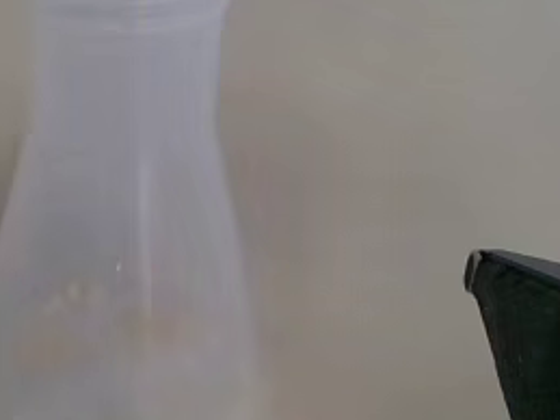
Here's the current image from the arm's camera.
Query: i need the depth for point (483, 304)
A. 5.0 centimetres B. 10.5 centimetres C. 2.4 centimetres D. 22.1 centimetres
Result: B
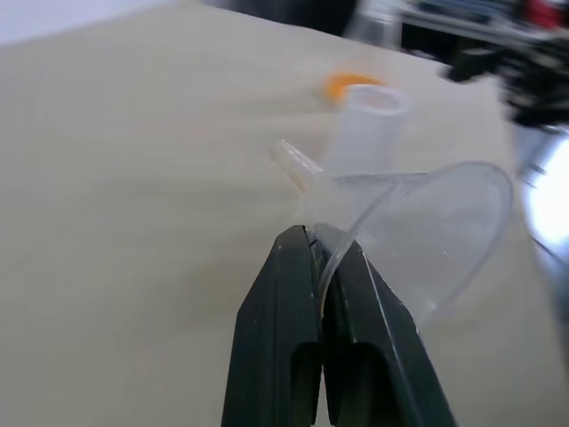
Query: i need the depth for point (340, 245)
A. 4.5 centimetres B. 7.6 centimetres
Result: B
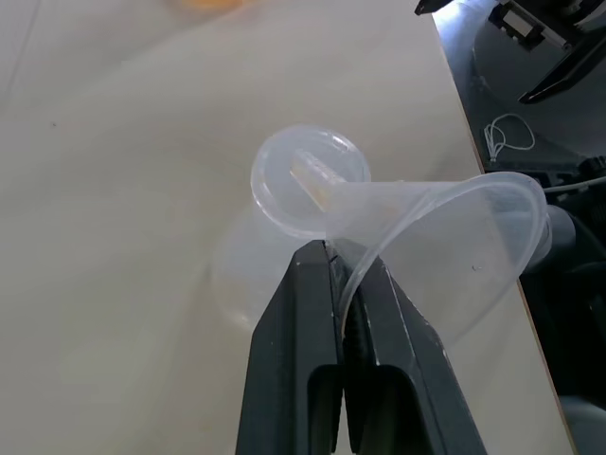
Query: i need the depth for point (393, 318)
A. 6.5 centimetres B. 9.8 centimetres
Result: A
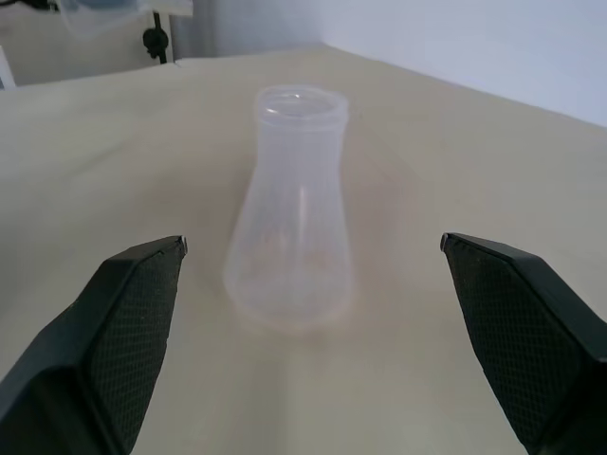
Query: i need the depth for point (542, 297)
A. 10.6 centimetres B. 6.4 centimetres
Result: B
